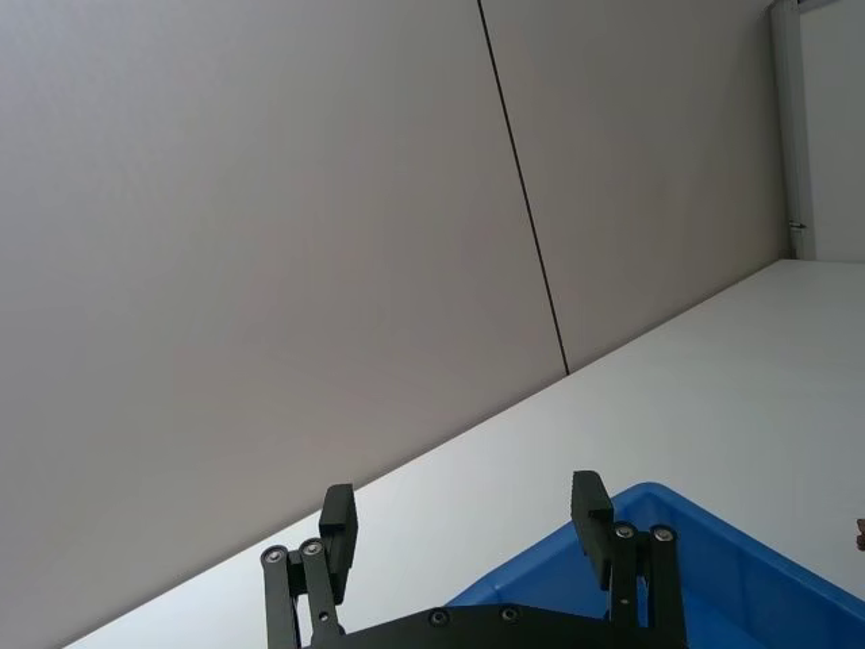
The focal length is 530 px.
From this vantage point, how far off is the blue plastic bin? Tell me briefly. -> Roughly 28 cm.
